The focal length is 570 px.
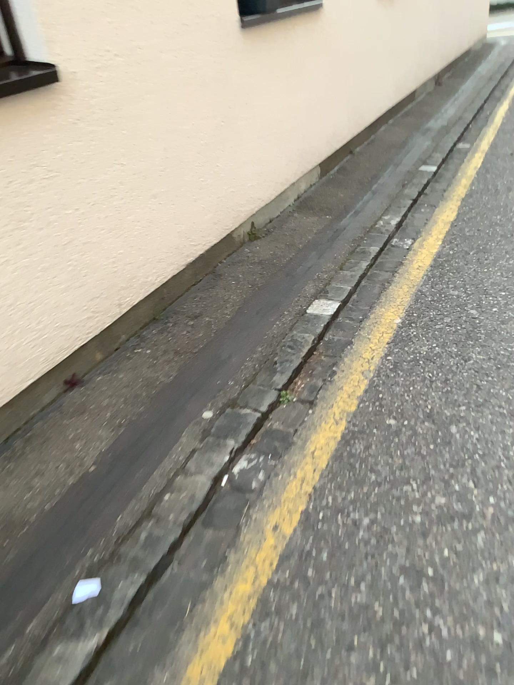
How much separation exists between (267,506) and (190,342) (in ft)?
3.04

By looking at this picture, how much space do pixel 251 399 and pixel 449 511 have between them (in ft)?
2.54

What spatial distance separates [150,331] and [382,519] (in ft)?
4.36

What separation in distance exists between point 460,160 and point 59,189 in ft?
11.4

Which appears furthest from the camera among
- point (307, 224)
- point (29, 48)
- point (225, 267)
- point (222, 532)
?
point (307, 224)

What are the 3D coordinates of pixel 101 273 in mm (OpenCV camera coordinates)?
(-601, -242, 2215)

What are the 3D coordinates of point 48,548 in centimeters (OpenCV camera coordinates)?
(-56, 57, 152)

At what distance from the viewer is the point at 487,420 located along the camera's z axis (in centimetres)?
181

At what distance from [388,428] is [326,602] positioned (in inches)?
26.0

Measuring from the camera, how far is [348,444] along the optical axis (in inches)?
71.1

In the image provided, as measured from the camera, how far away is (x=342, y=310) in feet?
8.44

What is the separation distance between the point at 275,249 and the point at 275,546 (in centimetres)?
195

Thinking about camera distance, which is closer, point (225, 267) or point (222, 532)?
point (222, 532)

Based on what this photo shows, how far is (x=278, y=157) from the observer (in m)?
3.54

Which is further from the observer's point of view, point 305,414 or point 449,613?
point 305,414

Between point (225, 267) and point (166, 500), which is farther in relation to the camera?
point (225, 267)

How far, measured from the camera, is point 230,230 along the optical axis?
3.12m

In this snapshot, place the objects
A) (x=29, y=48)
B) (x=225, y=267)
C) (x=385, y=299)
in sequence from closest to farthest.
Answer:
1. (x=29, y=48)
2. (x=385, y=299)
3. (x=225, y=267)

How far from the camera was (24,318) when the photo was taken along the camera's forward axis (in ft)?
6.20

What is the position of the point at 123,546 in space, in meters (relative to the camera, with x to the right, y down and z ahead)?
(-0.35, 0.56, 1.51)

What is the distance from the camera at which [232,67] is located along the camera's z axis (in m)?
2.87

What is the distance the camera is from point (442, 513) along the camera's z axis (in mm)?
1521

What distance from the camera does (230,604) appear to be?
1.36 meters
